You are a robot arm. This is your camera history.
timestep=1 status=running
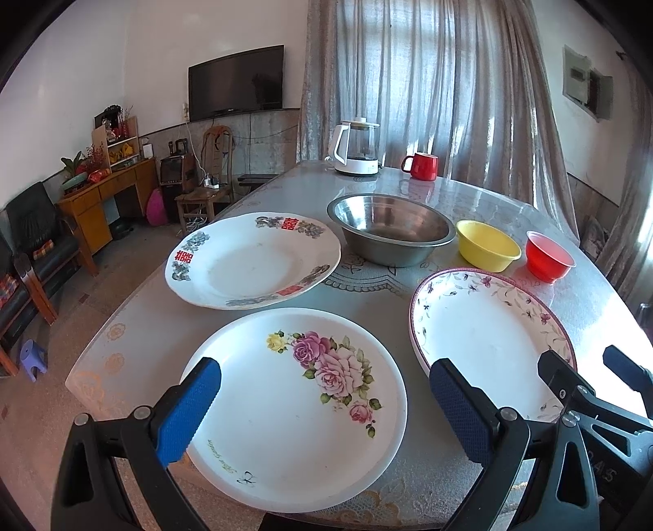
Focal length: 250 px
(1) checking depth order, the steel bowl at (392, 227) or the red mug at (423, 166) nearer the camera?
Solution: the steel bowl
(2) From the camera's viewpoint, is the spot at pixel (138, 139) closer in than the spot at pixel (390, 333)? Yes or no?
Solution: no
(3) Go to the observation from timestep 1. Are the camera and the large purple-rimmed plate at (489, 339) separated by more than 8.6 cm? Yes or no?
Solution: yes
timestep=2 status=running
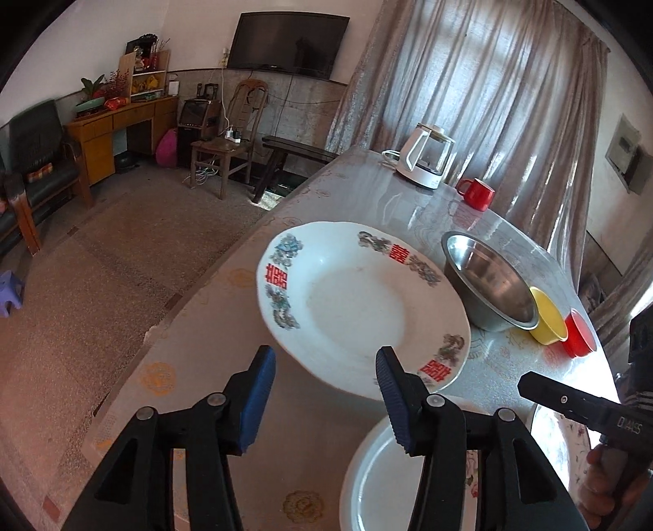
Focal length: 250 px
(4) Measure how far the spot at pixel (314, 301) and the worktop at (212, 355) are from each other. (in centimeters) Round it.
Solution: 10 cm
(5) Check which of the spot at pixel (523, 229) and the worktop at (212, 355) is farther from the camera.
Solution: the spot at pixel (523, 229)
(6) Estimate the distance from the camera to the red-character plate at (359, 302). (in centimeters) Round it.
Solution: 23 cm
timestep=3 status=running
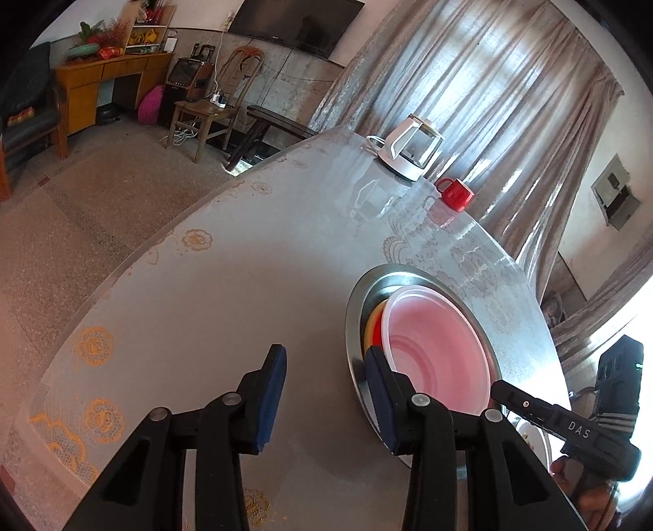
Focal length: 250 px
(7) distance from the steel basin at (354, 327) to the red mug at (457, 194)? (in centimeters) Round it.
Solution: 72 cm
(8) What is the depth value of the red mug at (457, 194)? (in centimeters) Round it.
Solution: 66 cm
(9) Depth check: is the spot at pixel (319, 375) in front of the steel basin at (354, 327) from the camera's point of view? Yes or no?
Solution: no
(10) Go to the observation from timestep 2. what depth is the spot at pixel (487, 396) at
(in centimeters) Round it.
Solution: 20 cm
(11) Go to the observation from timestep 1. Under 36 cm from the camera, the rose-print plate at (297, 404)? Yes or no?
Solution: yes
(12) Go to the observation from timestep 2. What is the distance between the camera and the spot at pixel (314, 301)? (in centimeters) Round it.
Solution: 22 cm
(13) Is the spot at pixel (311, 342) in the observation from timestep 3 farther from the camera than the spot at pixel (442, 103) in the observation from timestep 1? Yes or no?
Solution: no
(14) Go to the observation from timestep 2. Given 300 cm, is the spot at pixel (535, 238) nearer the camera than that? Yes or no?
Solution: yes
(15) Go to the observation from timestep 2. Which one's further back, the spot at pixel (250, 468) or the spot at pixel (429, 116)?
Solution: the spot at pixel (429, 116)
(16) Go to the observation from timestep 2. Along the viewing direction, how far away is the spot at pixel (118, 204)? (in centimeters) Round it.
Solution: 143 cm
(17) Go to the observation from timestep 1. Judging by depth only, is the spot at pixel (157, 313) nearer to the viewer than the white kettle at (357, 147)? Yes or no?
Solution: yes
